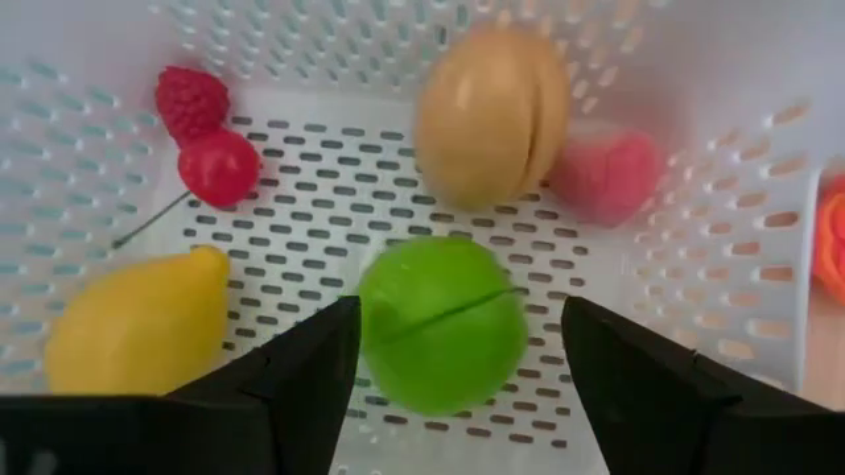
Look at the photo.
**For the next grasp on the lemon, shift left or shift right? Format: JSON**
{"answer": "left"}

**How far is the peach from my fingertips? (Unit: cm) Round it. Format: JSON**
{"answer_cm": 5}

**Is the lemon beyond where the jaws end up after a 2 cm advance along their pointing direction? Format: JSON**
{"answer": false}

**distance camera the green ball
(Unit: cm) Round it. Format: JSON**
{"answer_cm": 11}

